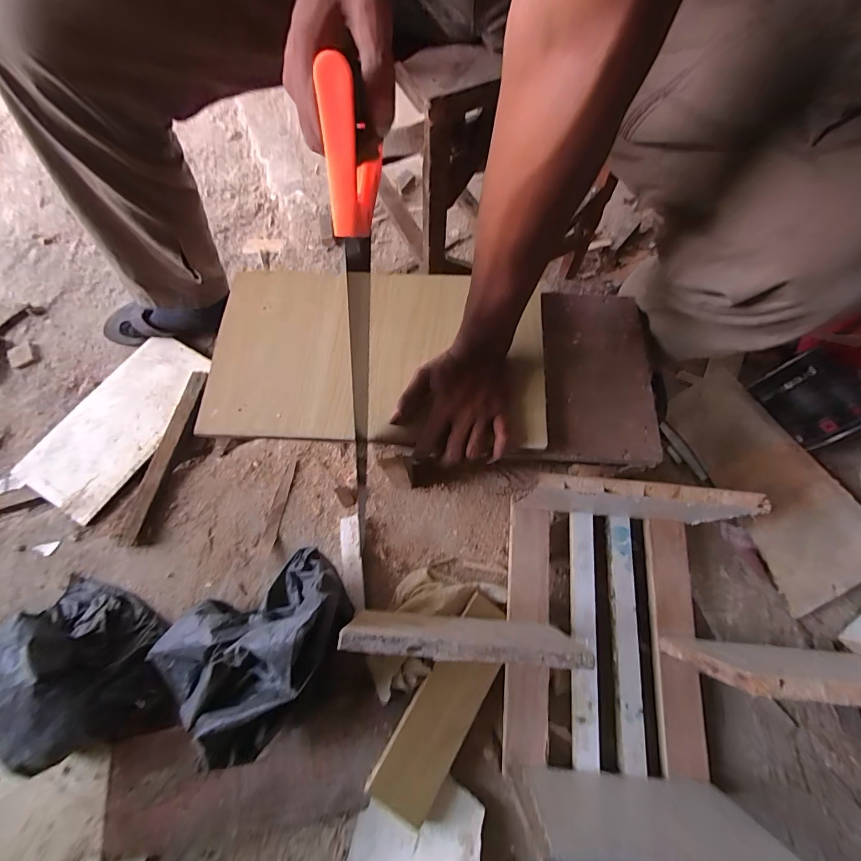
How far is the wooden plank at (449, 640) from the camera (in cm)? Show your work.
Opposite edges: (339, 633), (590, 651)
Physical size ≈ 25.2 cm
Size in pixels = sqrt((590 - 339)^2 + (651 - 633)^2) = 252 px
Focal length ≈ 390 px
Depth = focal length * physical size / size in pixels = 390 * 25.2 / 252 = 39.0 cm
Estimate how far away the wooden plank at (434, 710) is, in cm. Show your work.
Opposite edges: (495, 604), (390, 812)
Physical size ≈ 29.5 cm
Size in pixels = sqrt((495 - 390)^2 + (812 - 604)^2) = 233 px
Depth = focal length * physical size / size in pixels = 390 * 29.5 / 233 = 49.4 cm
